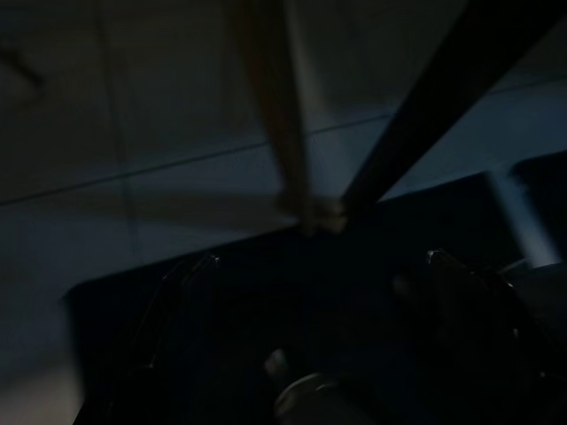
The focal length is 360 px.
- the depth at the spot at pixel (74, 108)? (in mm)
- It's about 780 mm away.
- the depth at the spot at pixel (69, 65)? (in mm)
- It's about 806 mm away.
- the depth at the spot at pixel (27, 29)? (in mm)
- It's about 825 mm away.
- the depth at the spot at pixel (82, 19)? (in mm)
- It's about 833 mm away.
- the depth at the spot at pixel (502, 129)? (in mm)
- It's about 808 mm away.
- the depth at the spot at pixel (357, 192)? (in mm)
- It's about 606 mm away.
